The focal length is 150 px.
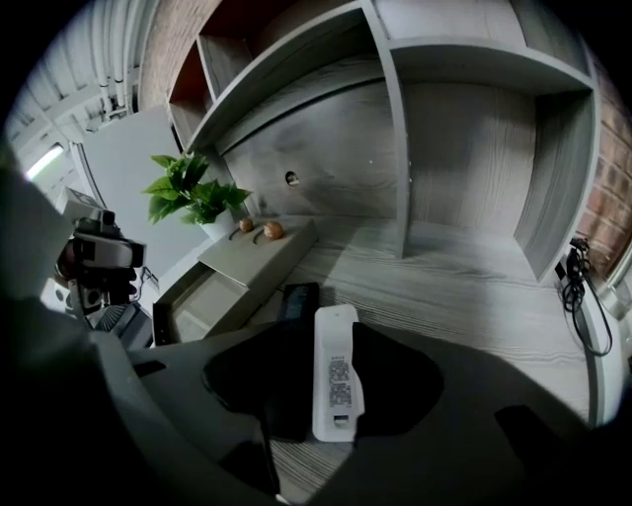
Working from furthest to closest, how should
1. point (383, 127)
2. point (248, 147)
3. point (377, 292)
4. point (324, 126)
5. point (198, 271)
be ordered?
1. point (248, 147)
2. point (198, 271)
3. point (324, 126)
4. point (383, 127)
5. point (377, 292)

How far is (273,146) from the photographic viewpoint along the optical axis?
0.355 m

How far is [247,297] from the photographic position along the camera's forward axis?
0.637 feet

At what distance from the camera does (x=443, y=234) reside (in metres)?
0.237

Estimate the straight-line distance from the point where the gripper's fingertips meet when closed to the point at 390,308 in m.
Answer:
0.113

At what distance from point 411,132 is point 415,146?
2.6 centimetres

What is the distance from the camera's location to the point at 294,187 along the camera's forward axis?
1.364ft

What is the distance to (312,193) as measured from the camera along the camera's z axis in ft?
1.304

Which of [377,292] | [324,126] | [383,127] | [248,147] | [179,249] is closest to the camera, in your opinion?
[377,292]

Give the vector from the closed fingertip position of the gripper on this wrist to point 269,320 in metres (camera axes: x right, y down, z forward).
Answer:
(-0.062, 0.042, 0.088)

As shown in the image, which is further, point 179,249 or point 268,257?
point 179,249

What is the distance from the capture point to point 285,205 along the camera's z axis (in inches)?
18.97

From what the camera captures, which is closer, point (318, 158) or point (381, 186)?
point (381, 186)

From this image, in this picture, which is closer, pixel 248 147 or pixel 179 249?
pixel 248 147

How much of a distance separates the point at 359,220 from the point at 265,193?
35.6 cm

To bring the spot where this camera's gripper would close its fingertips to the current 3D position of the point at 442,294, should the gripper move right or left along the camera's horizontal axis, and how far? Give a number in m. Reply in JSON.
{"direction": "right", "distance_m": 0.169}

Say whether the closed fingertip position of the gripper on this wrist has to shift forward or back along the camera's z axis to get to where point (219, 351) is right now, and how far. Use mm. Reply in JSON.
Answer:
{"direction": "back", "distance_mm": 58}

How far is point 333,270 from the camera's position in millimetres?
241

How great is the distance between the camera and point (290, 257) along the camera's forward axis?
0.845ft

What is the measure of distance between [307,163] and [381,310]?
14.27 inches

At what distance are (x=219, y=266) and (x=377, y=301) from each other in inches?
10.64

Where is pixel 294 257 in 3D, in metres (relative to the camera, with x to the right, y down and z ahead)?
(-0.042, 0.007, 0.266)

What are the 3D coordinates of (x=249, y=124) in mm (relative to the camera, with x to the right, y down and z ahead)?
(-189, -356, 310)

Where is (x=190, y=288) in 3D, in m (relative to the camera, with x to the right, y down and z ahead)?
(-0.309, 0.083, 0.290)

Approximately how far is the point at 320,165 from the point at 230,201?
30.7 cm

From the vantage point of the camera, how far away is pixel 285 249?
245mm

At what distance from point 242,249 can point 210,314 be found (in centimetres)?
13.4
